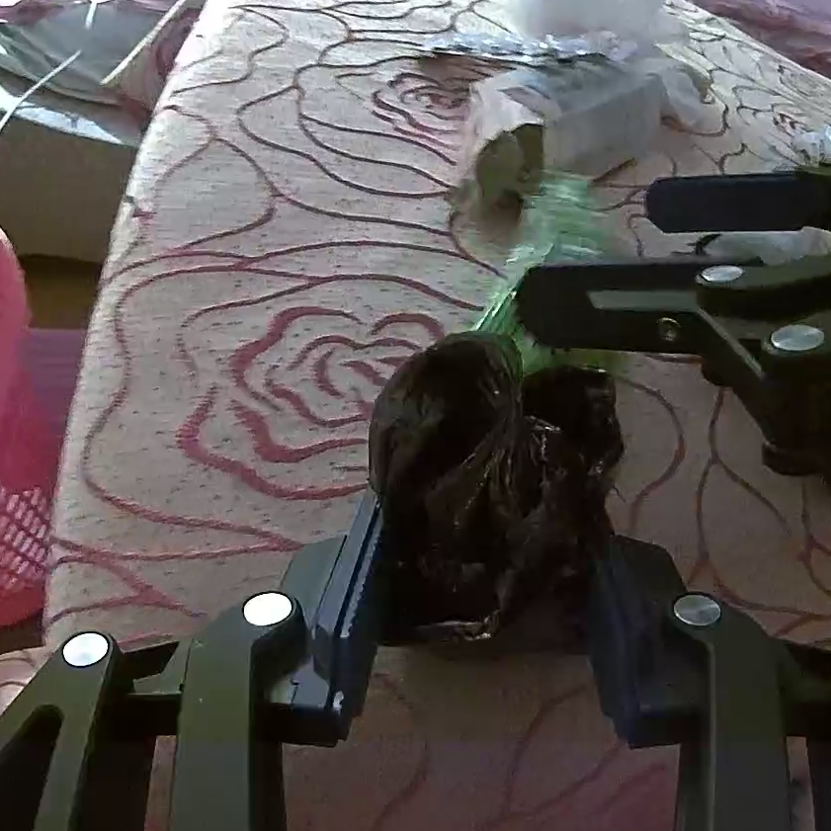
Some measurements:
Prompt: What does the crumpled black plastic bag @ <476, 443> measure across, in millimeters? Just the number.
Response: 40

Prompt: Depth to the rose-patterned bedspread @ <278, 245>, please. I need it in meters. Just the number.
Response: 0.166

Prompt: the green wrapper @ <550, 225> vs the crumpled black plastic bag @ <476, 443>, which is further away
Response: green wrapper

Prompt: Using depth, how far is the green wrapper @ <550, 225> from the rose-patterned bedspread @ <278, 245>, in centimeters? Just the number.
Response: 7.7

